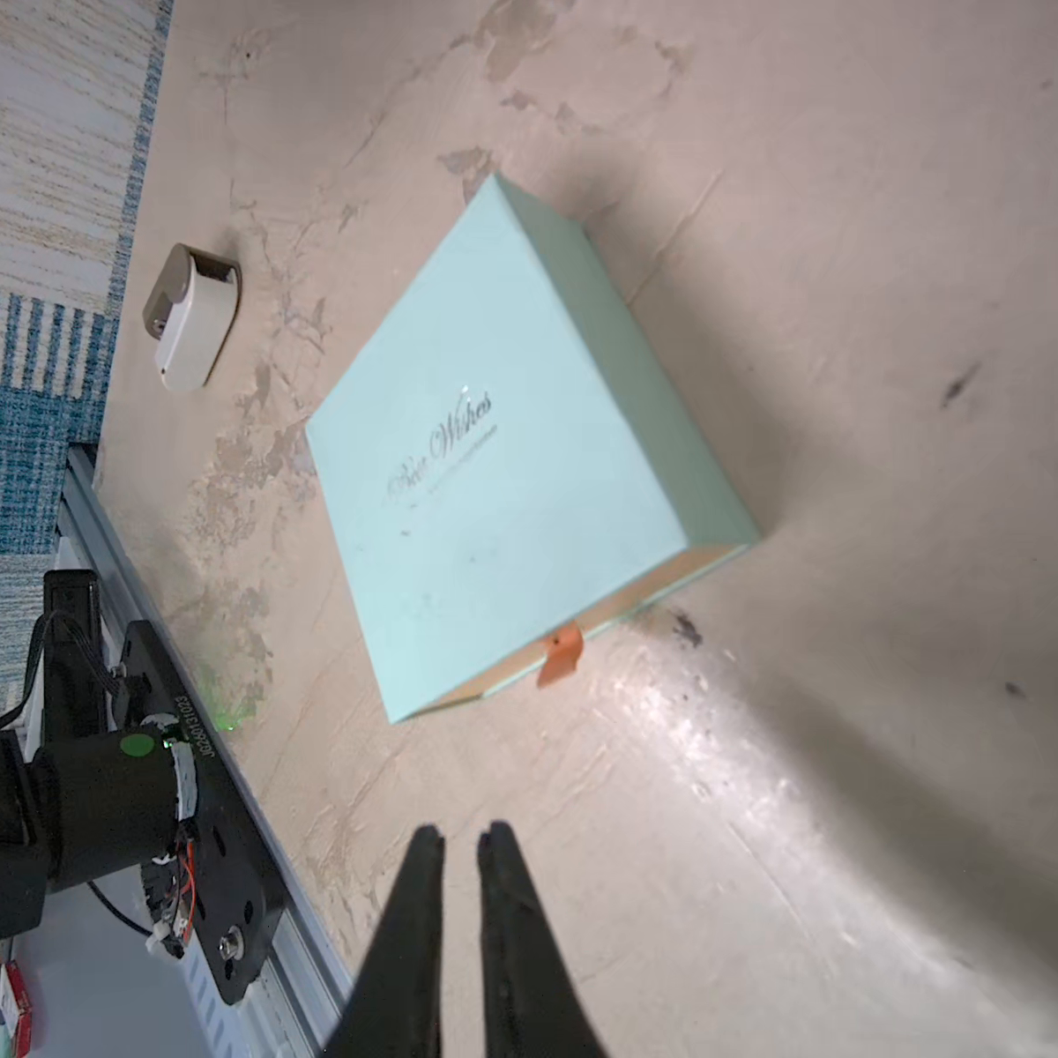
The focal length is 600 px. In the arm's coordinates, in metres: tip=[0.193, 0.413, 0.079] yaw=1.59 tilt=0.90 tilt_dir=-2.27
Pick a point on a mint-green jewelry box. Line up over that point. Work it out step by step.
Mint-green jewelry box: at (531, 497)
Where the gripper would land: (649, 771)
Error right in the image ≈ -0.005 m
Error up in the image ≈ 0.058 m
Image right, in the arm's axes = (cos(yaw), sin(yaw)) = (cos(1.59), sin(1.59)) = (-0.019, 1.000)
Image up, in the arm's axes = (-sin(yaw), cos(yaw)) = (-1.000, -0.019)
Move = error right · image right + error up · image up = -0.005 · (-0.019, 1.000) + 0.058 · (-1.000, -0.019) = (-0.058, -0.006) m
Goal = tip + move = (0.193, 0.413) + (-0.058, -0.006) = (0.135, 0.407) m
Distance to move = √((-0.058)² + (-0.006)²) = 0.058 m
Lined up before the move (within 0.02 m)? 0.058 ≥ 0.02, so no
